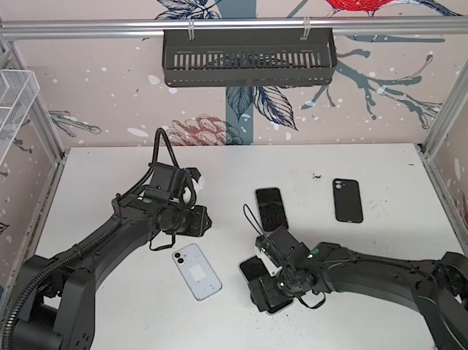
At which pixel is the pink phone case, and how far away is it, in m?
(273, 216), 1.078 m
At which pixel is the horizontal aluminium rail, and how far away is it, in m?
(253, 25), 0.962 m
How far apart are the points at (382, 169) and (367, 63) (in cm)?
32.8
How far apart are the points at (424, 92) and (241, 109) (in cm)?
52.4
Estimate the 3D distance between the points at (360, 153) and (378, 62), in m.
0.303
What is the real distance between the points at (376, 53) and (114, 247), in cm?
84.4
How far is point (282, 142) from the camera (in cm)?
125.8
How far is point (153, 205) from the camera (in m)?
0.676
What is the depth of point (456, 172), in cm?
112.7
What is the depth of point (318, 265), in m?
0.655
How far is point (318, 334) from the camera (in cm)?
87.3
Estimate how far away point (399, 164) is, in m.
1.199
